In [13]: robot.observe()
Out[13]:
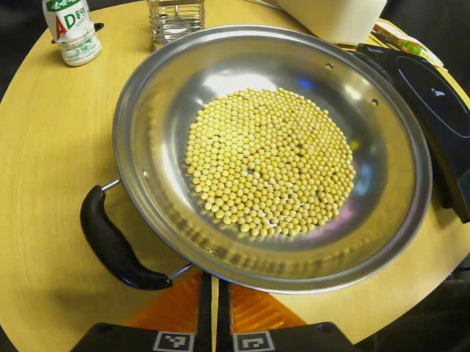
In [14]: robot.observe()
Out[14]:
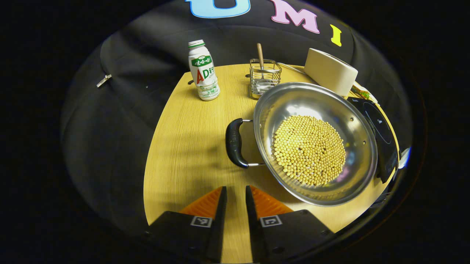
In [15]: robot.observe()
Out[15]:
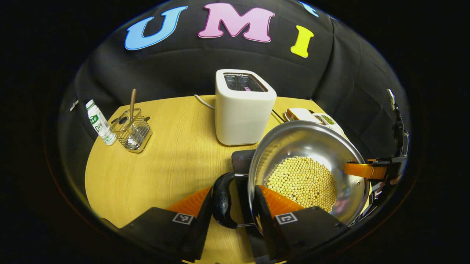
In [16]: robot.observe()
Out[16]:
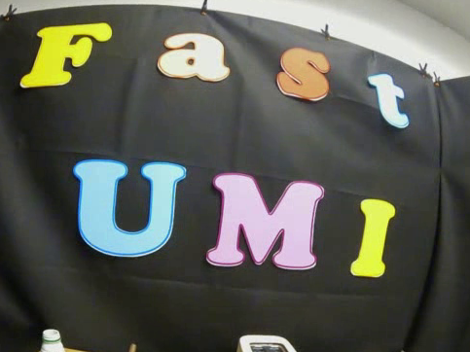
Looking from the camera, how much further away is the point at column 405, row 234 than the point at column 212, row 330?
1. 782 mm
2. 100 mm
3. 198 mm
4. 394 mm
3
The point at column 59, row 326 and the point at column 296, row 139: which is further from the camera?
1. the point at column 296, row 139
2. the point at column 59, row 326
1
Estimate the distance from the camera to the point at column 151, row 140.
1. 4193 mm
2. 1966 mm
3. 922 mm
3
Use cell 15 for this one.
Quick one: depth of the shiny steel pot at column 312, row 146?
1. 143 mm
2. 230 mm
2
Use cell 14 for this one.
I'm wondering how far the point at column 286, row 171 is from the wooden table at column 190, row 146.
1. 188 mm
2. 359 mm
1
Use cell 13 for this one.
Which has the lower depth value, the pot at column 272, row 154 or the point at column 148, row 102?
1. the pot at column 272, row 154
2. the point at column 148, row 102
2
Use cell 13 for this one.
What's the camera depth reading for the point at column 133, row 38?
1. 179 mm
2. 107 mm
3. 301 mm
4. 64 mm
3
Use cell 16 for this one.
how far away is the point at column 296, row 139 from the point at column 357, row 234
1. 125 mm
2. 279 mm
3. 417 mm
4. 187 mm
3
